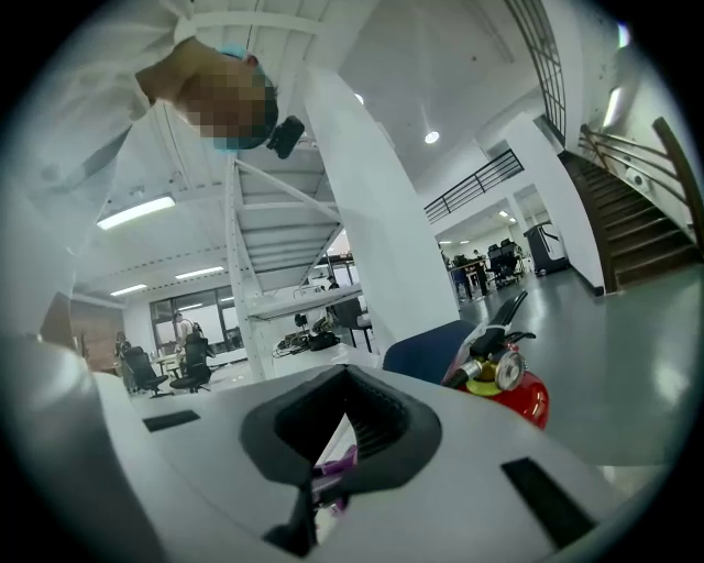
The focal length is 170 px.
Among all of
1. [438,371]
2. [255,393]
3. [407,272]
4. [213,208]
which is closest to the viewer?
[255,393]

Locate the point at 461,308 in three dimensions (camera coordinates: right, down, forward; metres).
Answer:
(2.064, 0.446, 2.698)

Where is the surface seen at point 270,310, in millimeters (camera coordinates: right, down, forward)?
(-252, 85, 498)

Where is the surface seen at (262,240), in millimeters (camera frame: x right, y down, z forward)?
(-495, -251, 870)

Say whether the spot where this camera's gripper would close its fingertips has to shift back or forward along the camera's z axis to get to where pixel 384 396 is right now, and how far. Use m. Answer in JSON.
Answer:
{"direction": "back", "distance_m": 0.036}

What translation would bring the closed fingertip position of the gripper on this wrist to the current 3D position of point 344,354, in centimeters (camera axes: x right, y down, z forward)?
(-2.1, 41.5, 94.7)

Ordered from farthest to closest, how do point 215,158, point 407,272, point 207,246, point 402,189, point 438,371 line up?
1. point 207,246
2. point 215,158
3. point 402,189
4. point 407,272
5. point 438,371

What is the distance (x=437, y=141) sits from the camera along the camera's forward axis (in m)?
3.53

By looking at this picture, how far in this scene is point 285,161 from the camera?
2.636ft

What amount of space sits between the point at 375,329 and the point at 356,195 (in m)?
0.48

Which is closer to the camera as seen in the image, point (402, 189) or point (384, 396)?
point (384, 396)

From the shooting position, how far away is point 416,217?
1.775 feet

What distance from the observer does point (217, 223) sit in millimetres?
2403

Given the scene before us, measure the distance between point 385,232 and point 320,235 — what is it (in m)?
0.67

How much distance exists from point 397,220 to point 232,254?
545 millimetres

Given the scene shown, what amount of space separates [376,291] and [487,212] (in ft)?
19.32

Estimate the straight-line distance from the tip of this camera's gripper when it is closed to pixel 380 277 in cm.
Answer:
43.4

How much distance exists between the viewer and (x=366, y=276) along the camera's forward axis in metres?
0.57

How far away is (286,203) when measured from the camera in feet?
2.12

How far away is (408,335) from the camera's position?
18.18 inches

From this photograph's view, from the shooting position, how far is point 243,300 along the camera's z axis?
0.47m

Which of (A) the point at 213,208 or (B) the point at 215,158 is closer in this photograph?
(B) the point at 215,158

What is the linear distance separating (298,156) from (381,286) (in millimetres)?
892

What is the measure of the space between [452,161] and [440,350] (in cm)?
610.9

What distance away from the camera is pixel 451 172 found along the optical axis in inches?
163.83

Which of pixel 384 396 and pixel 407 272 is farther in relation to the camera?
pixel 407 272

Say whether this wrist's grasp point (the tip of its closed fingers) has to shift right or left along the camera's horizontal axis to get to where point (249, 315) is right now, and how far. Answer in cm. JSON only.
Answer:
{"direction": "left", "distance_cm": 30.2}
